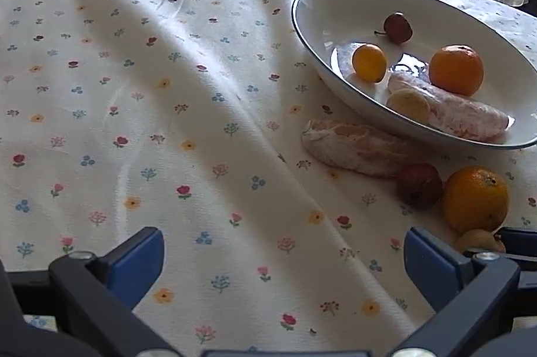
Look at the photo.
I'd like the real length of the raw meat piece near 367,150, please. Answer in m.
0.063 m.

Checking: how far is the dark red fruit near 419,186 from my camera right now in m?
0.219 m.

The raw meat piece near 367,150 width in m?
0.026 m.

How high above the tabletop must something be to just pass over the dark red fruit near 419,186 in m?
0.020 m.

